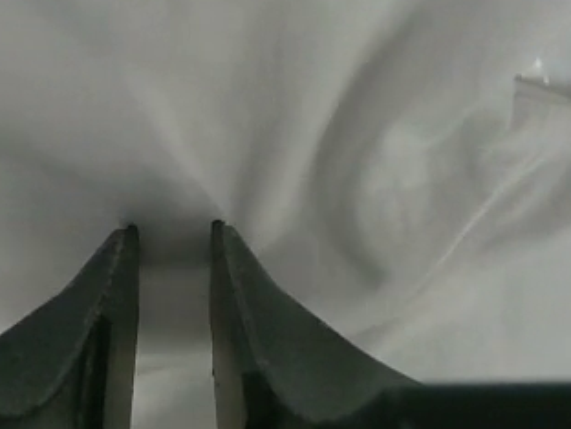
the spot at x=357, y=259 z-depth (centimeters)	15.7
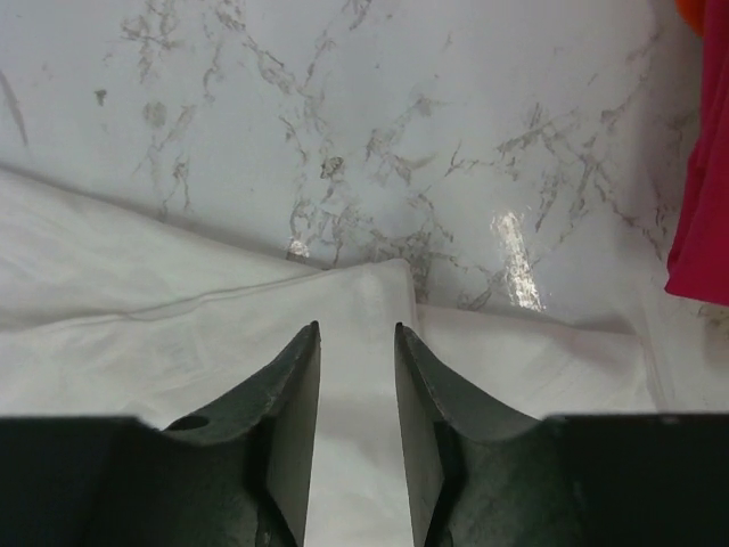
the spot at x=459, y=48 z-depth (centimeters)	19.1
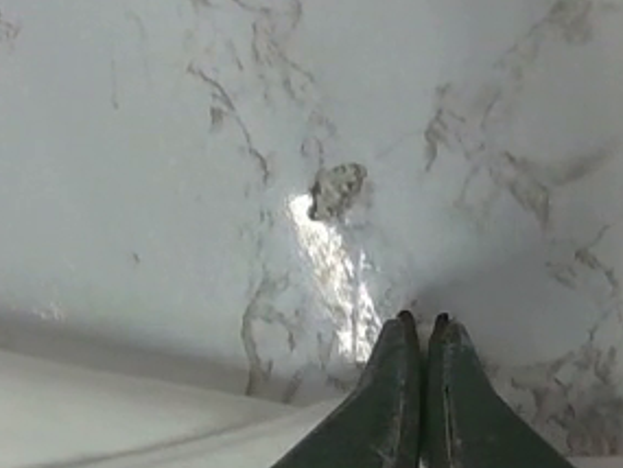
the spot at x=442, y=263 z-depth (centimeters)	14.9
